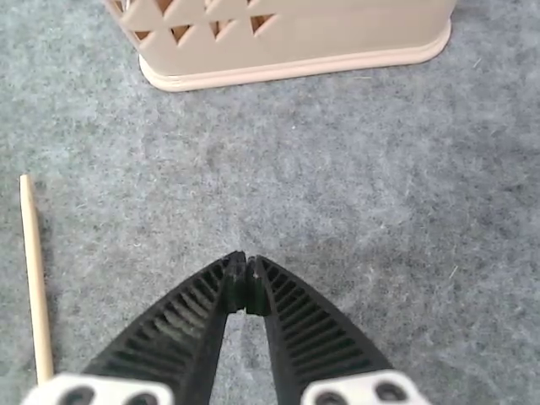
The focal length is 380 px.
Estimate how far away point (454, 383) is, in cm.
14.0
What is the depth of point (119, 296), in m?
0.159
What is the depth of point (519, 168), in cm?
15.9
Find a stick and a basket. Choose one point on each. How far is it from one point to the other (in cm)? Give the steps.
Stick: at (32, 246), depth: about 16.6 cm
Basket: at (194, 44), depth: about 15.9 cm
Offset across the image: about 11.1 cm
Depth offset = 16.6 - 15.9 = 0.7 cm
Straight-line distance = sqrt(offset across the image^2 + depth offset^2) = sqrt(11.1^2 + 0.7^2) = 11.1 cm
